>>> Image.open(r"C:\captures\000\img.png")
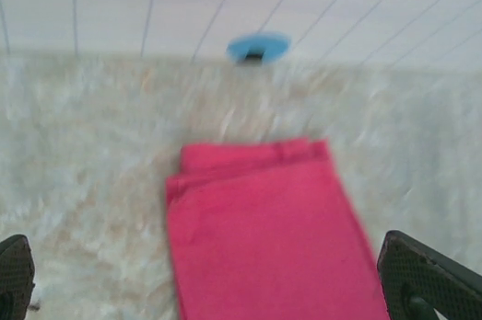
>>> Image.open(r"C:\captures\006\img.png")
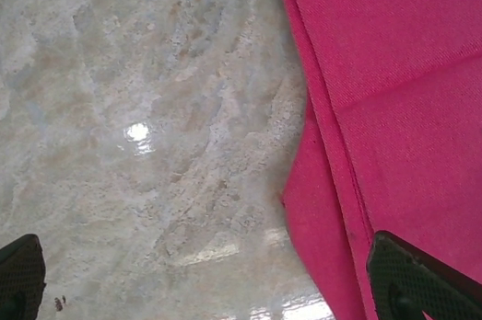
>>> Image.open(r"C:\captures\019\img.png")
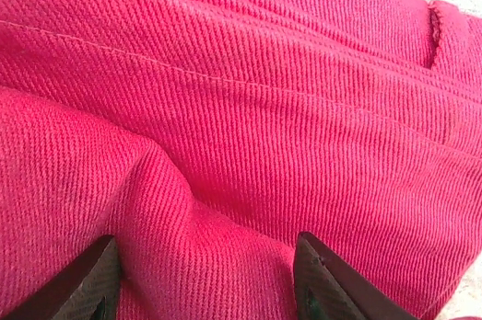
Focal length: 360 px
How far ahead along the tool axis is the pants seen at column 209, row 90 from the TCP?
0.017 m
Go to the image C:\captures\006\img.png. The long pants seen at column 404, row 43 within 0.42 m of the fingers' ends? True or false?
true
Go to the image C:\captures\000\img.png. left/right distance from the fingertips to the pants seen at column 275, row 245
0.078 m to the right
